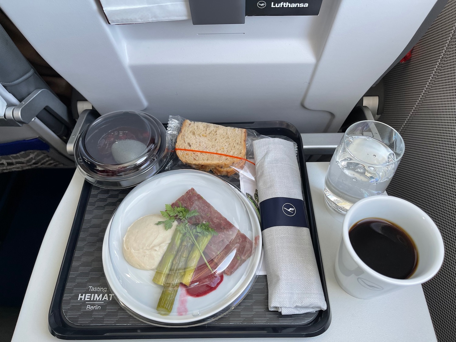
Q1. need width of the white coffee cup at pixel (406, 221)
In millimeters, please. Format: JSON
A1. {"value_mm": 84}

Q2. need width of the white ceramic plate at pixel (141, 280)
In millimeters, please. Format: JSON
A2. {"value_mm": 157}

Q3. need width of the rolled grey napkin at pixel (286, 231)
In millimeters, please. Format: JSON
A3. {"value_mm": 45}

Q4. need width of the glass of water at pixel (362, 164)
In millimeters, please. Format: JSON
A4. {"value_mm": 62}

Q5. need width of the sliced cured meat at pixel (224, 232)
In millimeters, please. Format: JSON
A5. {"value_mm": 64}

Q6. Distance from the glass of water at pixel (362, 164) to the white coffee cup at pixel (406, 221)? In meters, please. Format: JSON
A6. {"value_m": 0.062}

